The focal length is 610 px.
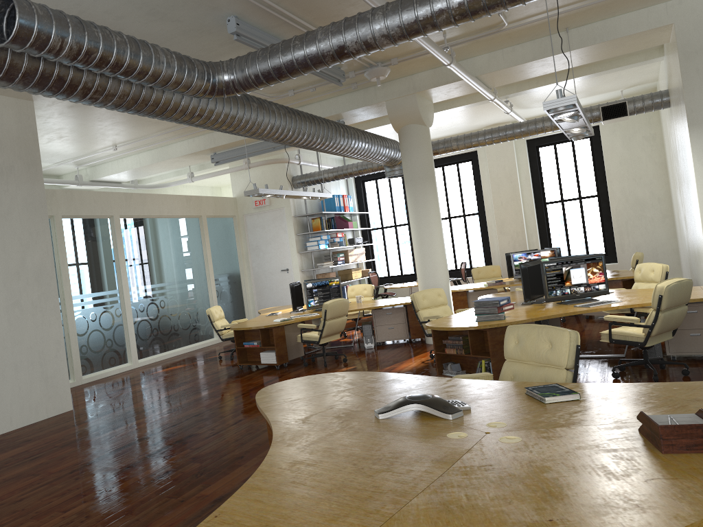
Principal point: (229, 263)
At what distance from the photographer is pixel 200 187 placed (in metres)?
19.4

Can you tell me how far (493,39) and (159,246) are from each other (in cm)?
746

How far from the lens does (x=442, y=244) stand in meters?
10.2

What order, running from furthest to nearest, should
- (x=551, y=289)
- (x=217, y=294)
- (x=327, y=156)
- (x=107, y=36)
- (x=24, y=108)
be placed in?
(x=327, y=156)
(x=217, y=294)
(x=24, y=108)
(x=551, y=289)
(x=107, y=36)

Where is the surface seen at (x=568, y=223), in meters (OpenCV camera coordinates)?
(11.89, -1.41, 21.41)

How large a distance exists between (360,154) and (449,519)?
892 centimetres

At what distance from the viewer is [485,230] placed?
633 inches

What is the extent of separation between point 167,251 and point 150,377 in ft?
11.4

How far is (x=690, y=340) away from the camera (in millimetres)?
6841

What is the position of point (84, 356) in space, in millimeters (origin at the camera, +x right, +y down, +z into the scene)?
(-2644, 1687, 11040)

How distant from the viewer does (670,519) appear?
1927mm

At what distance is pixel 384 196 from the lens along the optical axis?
23014 millimetres

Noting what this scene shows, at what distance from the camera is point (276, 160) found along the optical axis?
14302mm

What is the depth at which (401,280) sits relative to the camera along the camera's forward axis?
1741cm

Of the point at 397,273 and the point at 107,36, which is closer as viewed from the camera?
the point at 107,36

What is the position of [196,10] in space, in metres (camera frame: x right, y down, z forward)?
(-0.35, -2.66, 6.40)

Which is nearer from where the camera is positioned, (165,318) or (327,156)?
(165,318)

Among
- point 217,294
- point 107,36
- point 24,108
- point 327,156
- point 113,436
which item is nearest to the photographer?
point 107,36

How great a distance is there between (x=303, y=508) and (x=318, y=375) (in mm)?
2653

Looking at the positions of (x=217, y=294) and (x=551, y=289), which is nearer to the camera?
(x=551, y=289)

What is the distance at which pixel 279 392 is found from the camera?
4532mm

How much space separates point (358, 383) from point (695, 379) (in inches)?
160

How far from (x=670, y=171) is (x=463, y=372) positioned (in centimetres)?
896
